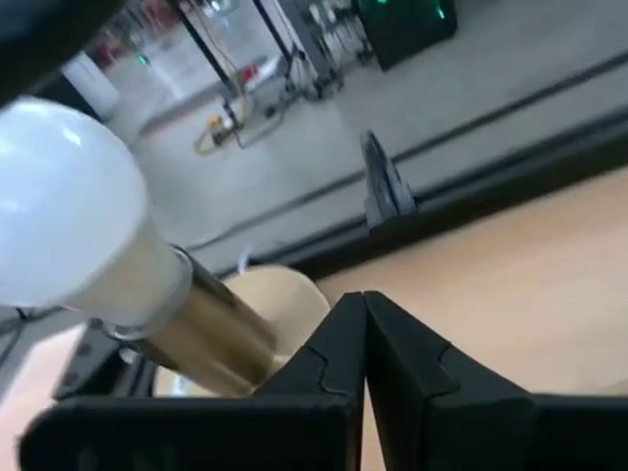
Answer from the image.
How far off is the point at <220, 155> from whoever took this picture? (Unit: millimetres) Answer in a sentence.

From the viewpoint of this photo, the point at <220, 155> is 2893 mm away.

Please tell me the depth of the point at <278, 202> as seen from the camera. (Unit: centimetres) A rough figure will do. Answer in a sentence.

In camera coordinates, the point at <278, 202> has a depth of 209 cm.

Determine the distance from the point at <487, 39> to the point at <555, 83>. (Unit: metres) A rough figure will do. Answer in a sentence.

As the crow flies, the point at <487, 39> to the point at <555, 83> is 0.65 m.

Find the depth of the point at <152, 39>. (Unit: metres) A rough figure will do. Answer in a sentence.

Measured from the camera, the point at <152, 39> is 4.32 m away.

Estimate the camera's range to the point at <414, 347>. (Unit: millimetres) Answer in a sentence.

The distance between the lens and the point at <414, 347> is 74 mm.

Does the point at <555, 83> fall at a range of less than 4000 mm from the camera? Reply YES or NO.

YES.

